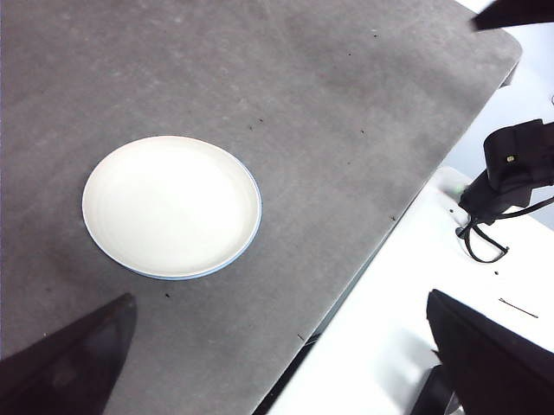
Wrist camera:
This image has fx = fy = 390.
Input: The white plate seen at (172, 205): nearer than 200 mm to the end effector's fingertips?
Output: no
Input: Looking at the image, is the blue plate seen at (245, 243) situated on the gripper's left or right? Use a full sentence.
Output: Horizontally, the blue plate seen at (245, 243) is offset from the gripper to the left.
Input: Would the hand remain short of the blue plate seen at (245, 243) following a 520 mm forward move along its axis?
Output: no
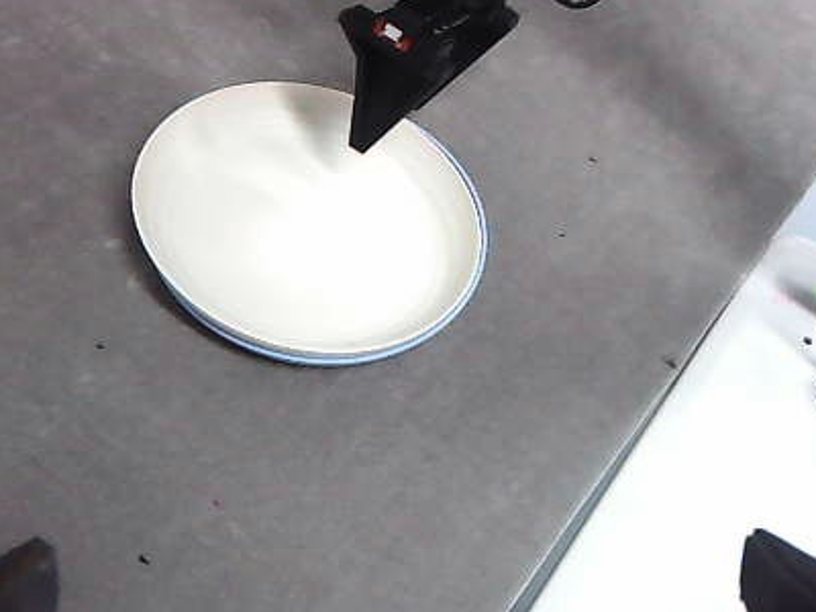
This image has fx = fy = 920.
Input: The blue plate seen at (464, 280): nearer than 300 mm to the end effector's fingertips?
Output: no
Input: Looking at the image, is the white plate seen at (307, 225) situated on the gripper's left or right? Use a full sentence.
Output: Horizontally, the white plate seen at (307, 225) is offset from the gripper to the left.
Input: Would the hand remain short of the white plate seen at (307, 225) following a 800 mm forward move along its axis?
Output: no
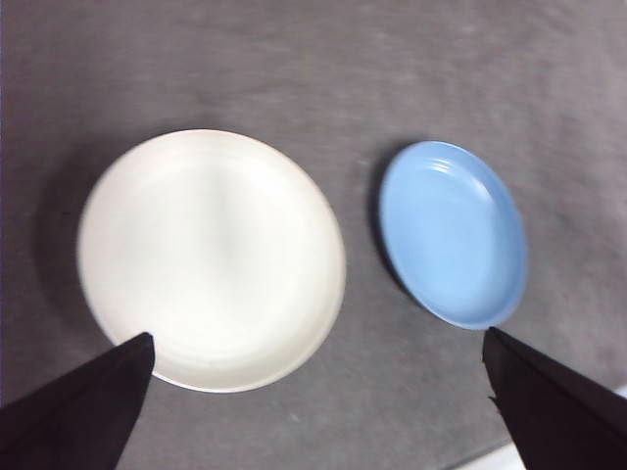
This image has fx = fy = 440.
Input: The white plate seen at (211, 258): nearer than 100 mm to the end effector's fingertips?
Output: no
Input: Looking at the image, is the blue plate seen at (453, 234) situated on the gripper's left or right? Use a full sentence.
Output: Horizontally, the blue plate seen at (453, 234) is offset from the gripper to the right.
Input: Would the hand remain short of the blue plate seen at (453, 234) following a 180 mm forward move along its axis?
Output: yes
